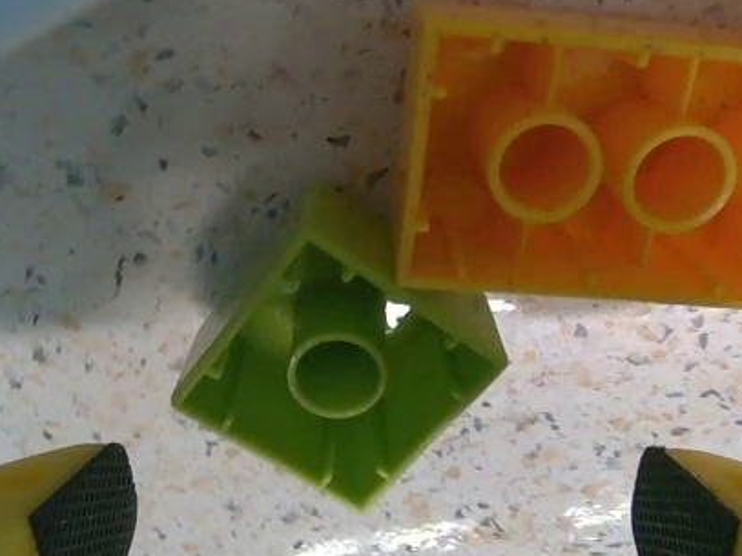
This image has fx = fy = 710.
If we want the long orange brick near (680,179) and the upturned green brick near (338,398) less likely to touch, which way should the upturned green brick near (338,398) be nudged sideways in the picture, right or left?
left
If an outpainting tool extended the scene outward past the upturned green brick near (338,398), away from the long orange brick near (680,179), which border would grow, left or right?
left
